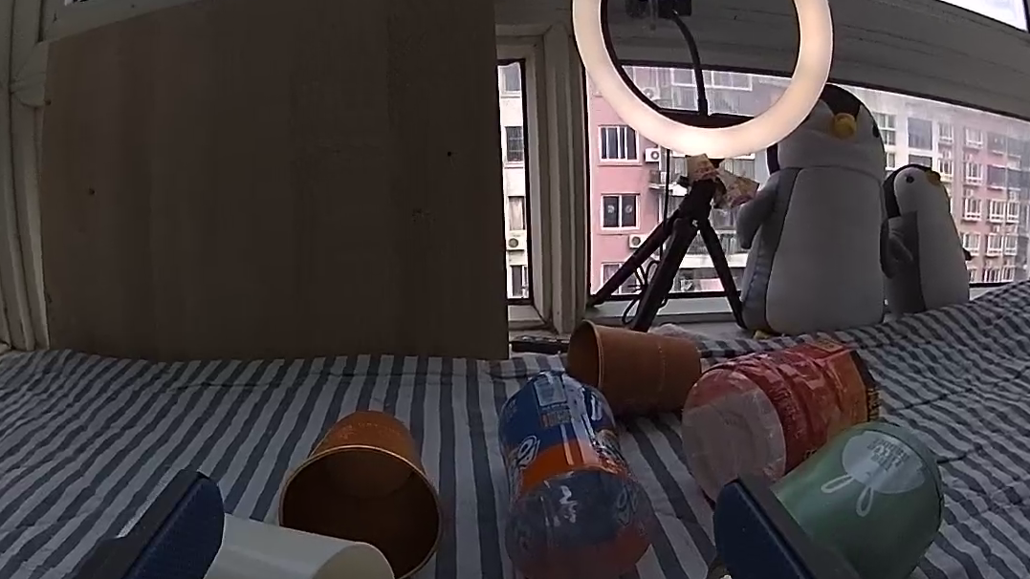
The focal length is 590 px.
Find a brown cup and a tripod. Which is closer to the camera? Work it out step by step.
Brown cup: pixel (641, 370), depth ≈ 38.0 cm
Tripod: pixel (693, 215), depth ≈ 54.3 cm
Depths: 38.0 < 54.3
Answer: brown cup
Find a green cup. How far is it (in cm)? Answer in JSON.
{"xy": [869, 495], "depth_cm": 17.0}
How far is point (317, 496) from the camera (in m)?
0.256
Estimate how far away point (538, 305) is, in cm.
67.1
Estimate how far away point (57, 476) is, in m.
0.323
